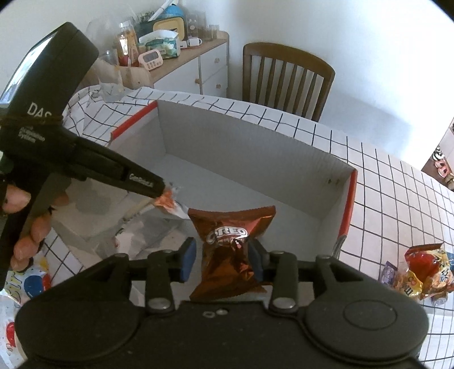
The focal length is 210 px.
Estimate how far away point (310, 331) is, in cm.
4.2
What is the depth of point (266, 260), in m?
0.094
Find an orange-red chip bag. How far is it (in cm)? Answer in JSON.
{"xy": [227, 274], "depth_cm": 15.6}
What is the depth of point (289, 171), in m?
0.240
